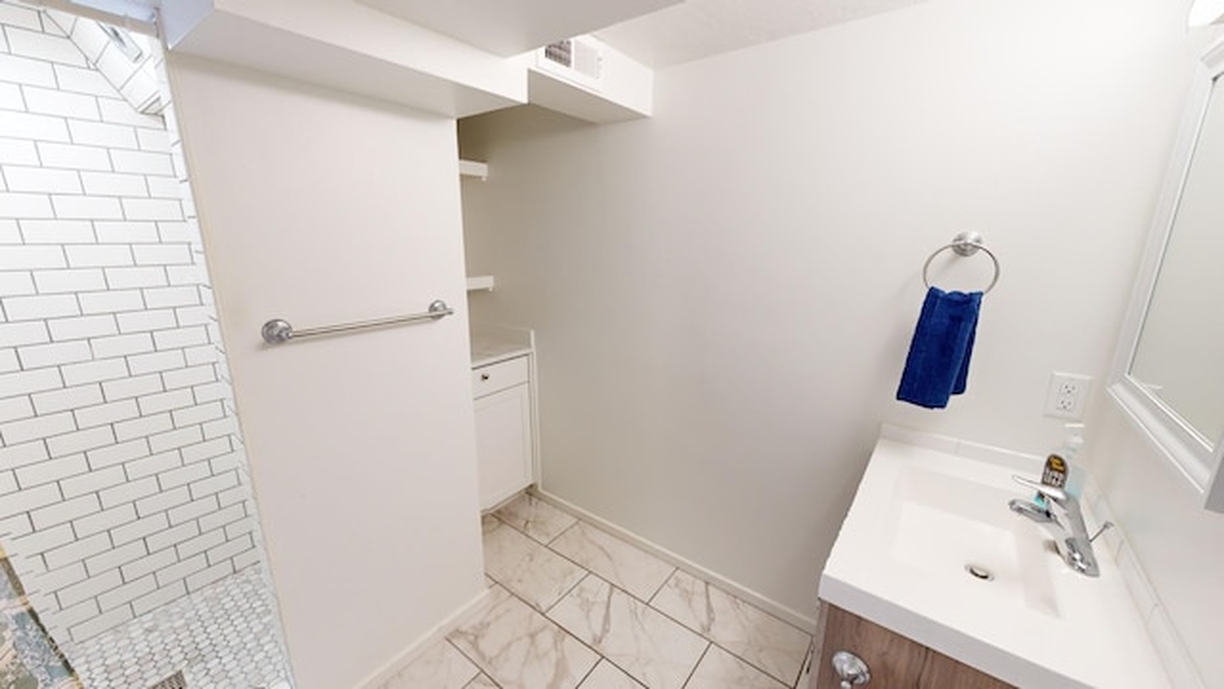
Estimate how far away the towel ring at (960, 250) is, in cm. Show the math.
Opposite edges: (921, 269), (1002, 269)
Real size ≈ 21.8 cm
Size in pixels = 1002 − 921 = 81 px
Focal length ≈ 450 px
Depth = focal length × real size / size in pixels = 450 × 21.8 / 81 = 121.1 cm
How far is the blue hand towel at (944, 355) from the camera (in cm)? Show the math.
Opposite edges: (960, 290), (926, 409)
Real size ≈ 32.3 cm
Size in pixels = √((960 − 926)² + (409 − 290)²) = 124 px
Depth = focal length × real size / size in pixels = 450 × 32.3 / 124 = 117.2 cm
